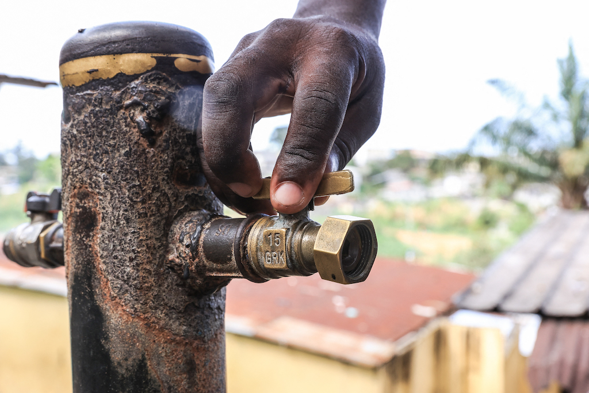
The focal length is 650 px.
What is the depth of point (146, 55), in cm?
34.6
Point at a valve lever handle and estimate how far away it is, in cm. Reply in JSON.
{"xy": [323, 187], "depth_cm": 31.2}
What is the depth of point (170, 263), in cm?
35.1
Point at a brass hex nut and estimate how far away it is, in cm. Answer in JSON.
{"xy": [345, 249], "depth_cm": 30.2}
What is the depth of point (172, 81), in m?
0.353
